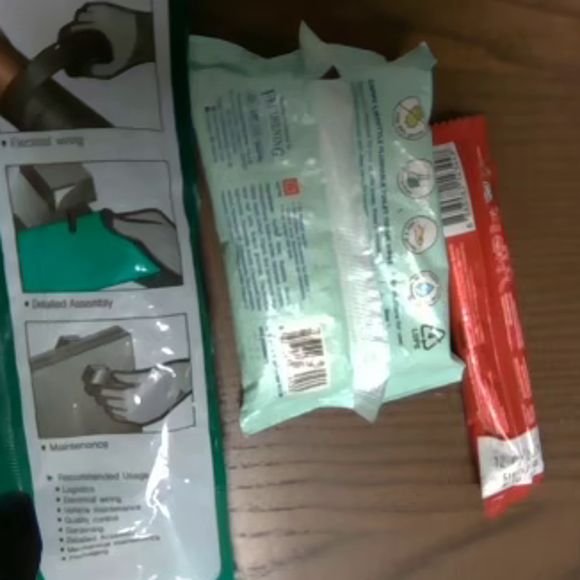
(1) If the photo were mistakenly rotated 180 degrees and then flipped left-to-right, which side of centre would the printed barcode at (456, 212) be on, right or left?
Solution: right
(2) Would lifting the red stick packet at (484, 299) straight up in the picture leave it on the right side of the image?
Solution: yes
